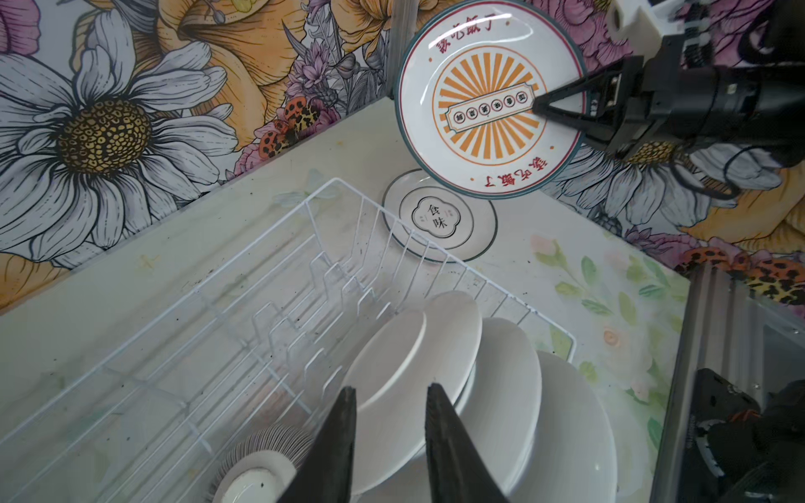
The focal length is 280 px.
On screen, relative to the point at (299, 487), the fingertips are higher.
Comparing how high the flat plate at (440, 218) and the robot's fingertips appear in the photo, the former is higher.
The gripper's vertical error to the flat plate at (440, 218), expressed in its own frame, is 3.9 inches down.
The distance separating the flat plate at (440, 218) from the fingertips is 16.6 inches.
